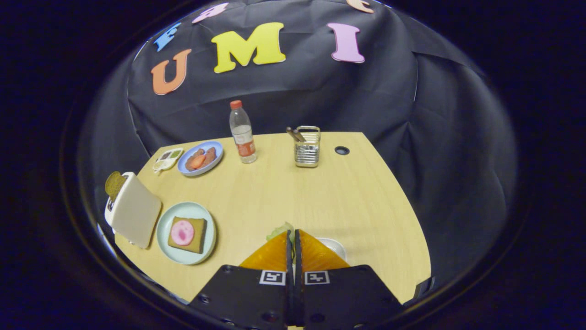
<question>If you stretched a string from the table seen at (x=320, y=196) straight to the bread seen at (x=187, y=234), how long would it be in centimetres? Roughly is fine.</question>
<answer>35 centimeters</answer>
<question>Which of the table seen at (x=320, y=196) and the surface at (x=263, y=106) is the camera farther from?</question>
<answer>The surface at (x=263, y=106), it's more distant.</answer>
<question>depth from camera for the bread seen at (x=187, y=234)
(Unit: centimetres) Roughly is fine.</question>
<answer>The camera is 23 centimeters from the bread seen at (x=187, y=234).</answer>
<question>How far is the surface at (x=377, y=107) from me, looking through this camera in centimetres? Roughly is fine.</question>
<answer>65 centimeters or so.</answer>
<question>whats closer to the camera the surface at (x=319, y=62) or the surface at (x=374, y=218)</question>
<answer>The surface at (x=374, y=218), by the look of it.</answer>
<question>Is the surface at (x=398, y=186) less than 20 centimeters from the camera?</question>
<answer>No.</answer>
